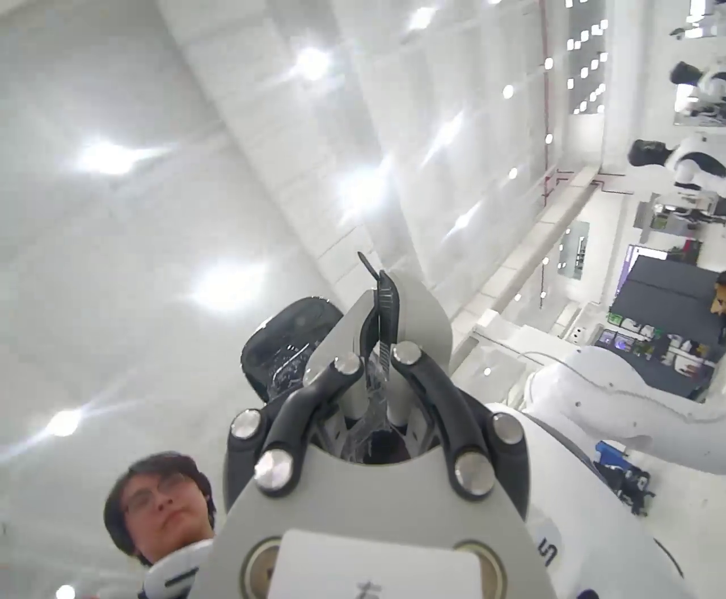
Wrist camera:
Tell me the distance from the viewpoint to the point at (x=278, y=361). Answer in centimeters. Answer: 37.0 centimeters
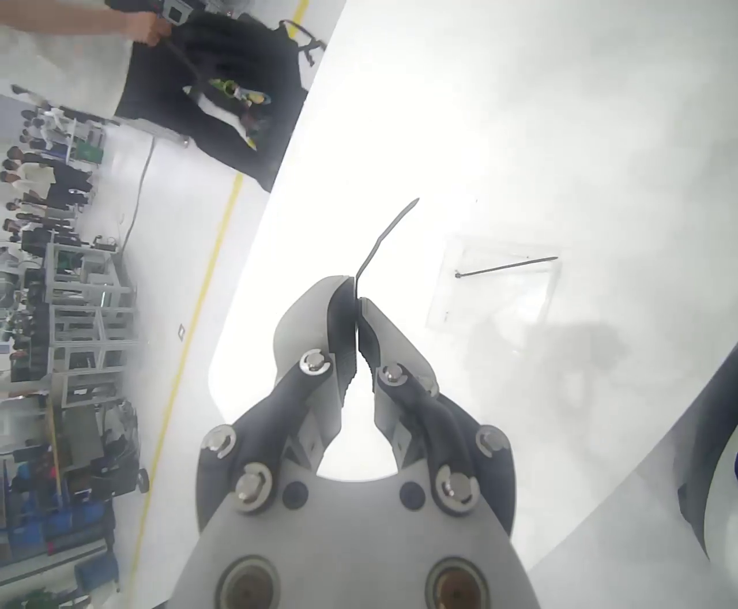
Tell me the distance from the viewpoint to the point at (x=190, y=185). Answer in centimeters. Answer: 243.4 centimeters
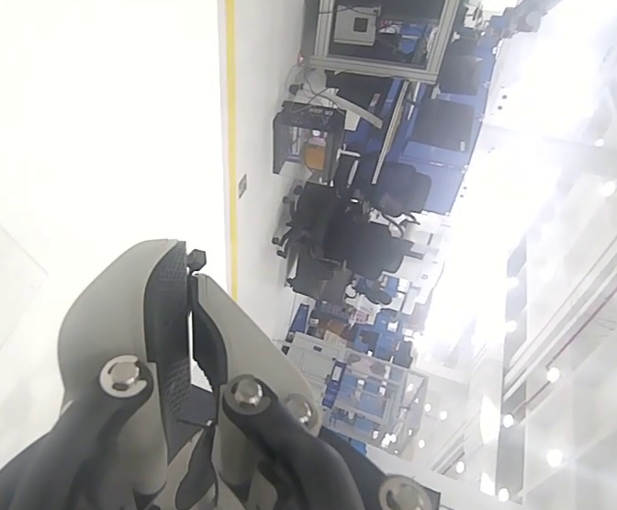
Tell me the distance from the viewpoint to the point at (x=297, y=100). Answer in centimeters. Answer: 330.2 centimeters
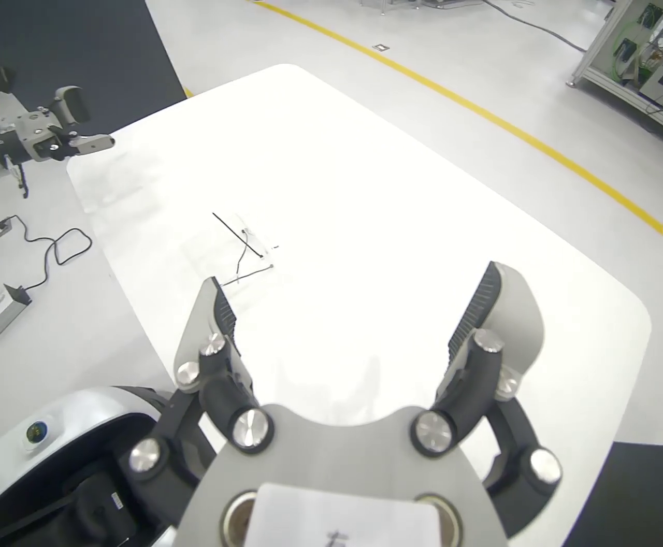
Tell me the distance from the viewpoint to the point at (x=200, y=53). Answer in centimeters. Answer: 206.5 centimeters
